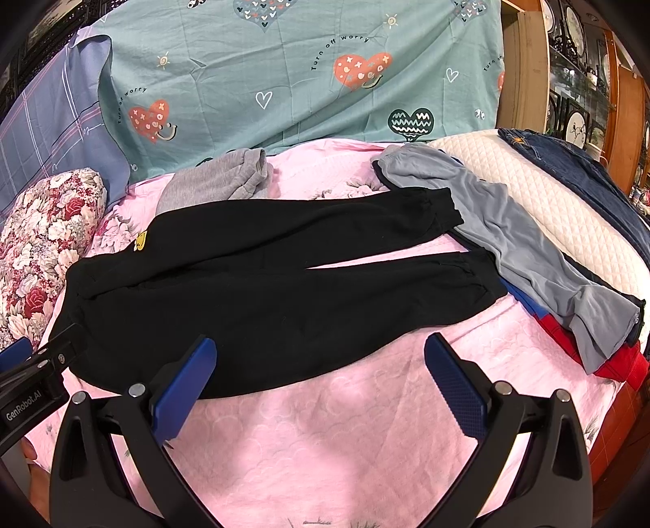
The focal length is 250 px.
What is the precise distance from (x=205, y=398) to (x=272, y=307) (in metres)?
0.138

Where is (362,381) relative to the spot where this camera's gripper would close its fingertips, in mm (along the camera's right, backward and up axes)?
(40, -105, -82)

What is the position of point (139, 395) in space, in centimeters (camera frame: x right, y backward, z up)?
(-6.2, -6.0, -4.4)

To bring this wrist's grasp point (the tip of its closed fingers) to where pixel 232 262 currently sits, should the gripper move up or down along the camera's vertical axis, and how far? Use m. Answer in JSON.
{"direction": "up", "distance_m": 0.042}

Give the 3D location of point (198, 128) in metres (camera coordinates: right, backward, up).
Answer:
(-0.335, -0.550, 0.376)

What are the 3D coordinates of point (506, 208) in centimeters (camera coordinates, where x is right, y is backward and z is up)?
(35.4, -37.4, 11.0)

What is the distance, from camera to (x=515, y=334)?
0.800 ft

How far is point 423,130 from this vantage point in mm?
629

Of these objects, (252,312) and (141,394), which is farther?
(252,312)

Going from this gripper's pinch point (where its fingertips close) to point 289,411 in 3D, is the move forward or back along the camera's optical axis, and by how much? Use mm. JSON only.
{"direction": "forward", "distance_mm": 86}

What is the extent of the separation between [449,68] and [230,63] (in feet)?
2.040

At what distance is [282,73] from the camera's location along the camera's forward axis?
48.6cm

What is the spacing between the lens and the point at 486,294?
0.944ft

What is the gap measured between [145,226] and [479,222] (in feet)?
2.323

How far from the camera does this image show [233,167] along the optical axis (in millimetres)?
440

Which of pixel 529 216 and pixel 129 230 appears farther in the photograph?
pixel 129 230

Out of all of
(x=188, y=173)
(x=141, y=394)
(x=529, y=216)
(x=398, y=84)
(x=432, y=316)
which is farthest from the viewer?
(x=398, y=84)

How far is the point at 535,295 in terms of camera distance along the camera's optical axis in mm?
267

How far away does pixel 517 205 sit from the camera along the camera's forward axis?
1.183ft

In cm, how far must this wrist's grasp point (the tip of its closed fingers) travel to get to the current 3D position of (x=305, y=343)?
15.0

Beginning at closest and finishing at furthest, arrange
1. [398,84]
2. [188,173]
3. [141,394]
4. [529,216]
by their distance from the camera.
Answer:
[141,394]
[529,216]
[188,173]
[398,84]

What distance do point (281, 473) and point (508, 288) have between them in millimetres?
379

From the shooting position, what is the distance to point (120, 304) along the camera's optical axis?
30.7 centimetres

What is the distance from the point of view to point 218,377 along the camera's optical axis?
0.786 feet

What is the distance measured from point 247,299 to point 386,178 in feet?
1.220

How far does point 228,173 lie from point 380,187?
0.313 m
